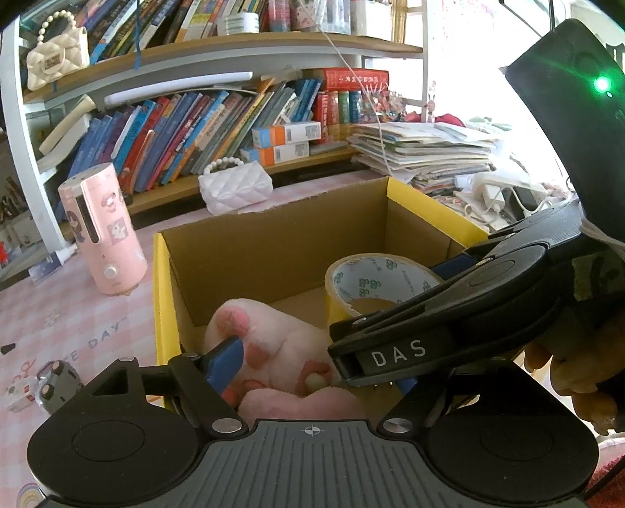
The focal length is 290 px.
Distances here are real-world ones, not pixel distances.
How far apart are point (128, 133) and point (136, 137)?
21 millimetres

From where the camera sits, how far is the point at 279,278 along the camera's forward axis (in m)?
0.298

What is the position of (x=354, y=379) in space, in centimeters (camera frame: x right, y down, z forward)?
(1.6, 4.5, 11.4)

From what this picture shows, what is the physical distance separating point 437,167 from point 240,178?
38.4 cm

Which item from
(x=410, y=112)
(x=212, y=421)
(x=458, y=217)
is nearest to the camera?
(x=212, y=421)

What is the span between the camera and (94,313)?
30.2 cm

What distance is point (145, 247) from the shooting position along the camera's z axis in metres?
0.425

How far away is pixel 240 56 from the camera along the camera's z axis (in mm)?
528

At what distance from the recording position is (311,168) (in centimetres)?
65.2

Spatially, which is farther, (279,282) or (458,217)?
(279,282)

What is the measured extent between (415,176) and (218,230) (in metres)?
0.430

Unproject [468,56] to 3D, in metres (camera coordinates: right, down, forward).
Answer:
(0.744, -1.027, 0.976)

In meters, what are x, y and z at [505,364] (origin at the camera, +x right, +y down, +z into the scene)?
(0.065, 0.032, 0.079)

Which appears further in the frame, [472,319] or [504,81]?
[504,81]

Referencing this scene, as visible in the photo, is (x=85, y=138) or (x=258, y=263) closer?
(x=258, y=263)

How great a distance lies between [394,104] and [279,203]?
456mm

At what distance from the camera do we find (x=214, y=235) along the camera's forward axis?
240 millimetres

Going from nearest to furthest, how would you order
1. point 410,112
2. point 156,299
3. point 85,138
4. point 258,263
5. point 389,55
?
point 156,299
point 258,263
point 85,138
point 389,55
point 410,112

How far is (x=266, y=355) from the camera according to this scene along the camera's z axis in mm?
185

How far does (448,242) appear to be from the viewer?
239mm

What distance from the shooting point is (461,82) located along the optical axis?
104.8 cm

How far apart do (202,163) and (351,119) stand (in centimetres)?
43.0

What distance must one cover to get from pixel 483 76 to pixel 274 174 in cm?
134.6
